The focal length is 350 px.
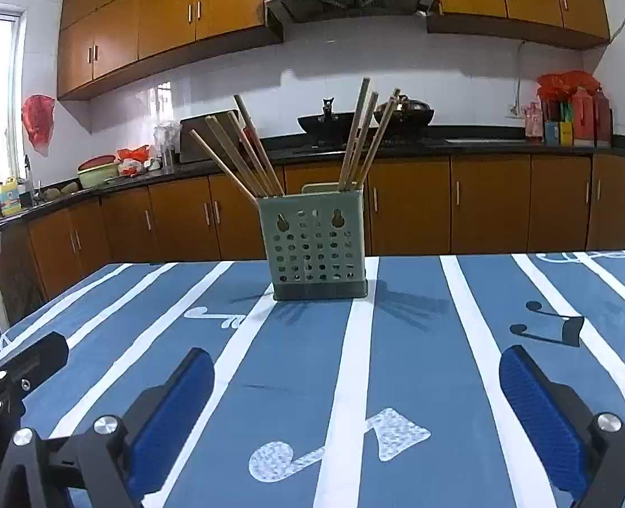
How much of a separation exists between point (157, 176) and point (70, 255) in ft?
2.108

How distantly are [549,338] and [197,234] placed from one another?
1.667 m

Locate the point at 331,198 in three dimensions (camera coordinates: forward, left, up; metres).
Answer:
(0.412, -0.022, 0.067)

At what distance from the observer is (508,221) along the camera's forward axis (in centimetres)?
147.7

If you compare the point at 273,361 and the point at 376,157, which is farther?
the point at 376,157

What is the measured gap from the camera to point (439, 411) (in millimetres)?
244

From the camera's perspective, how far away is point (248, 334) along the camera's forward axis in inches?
15.61

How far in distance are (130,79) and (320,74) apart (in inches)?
53.68

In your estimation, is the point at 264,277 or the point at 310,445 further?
the point at 264,277

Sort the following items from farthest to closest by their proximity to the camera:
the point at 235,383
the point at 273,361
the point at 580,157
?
the point at 580,157 > the point at 273,361 > the point at 235,383

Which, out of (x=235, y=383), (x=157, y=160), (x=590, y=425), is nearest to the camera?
(x=590, y=425)

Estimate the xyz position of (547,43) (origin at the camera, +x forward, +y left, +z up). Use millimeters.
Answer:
(1549, -1468, 1393)

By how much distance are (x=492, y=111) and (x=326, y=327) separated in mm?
2023

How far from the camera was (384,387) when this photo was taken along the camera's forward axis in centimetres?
28.4

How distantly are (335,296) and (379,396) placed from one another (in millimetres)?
200

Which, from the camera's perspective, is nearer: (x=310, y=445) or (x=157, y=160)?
(x=310, y=445)

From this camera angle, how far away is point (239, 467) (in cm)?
21.5

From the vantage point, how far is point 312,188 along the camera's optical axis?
18.44 inches

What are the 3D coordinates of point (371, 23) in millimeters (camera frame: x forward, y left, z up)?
(1751, -314, 1407)

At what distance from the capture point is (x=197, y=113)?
2.086 metres

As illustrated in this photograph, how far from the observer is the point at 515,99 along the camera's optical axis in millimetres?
1746

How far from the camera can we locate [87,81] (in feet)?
5.690

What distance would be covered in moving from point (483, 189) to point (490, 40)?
3.619 feet
